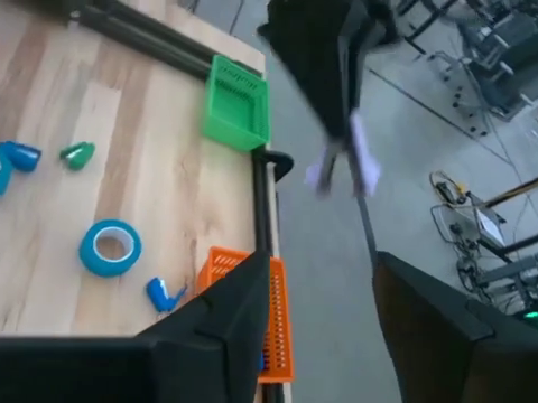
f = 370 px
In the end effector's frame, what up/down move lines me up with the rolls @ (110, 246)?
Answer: It's 14.1 cm down in the gripper's frame.
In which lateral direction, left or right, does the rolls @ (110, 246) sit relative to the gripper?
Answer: I'm going with left.
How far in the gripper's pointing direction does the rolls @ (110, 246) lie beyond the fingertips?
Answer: 28.3 cm along the approach axis.
